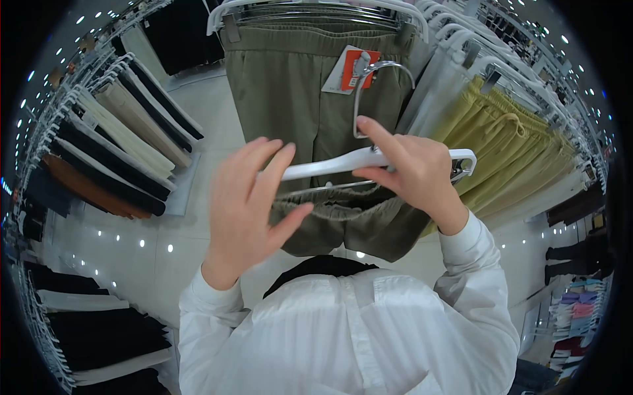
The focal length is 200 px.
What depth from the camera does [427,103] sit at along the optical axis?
33.8 cm

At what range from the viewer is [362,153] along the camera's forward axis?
0.20 m

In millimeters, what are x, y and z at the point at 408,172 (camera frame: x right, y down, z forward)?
(86, -30, 168)

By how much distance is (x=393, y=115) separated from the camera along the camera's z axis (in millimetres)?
409

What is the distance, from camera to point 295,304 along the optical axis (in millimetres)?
225

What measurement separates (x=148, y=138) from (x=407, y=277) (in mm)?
1671

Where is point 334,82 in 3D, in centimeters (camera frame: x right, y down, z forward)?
(3.8, -22.4, 31.8)

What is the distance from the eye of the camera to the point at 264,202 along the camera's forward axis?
0.16m

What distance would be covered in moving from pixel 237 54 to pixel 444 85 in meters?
0.38

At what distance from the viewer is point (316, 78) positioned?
318 millimetres

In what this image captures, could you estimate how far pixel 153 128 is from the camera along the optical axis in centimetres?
100.9

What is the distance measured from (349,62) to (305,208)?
0.877 feet

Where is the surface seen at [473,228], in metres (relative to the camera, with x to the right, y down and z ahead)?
(0.231, 0.033, 0.224)

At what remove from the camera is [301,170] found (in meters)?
0.21

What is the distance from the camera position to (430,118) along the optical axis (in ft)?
1.14
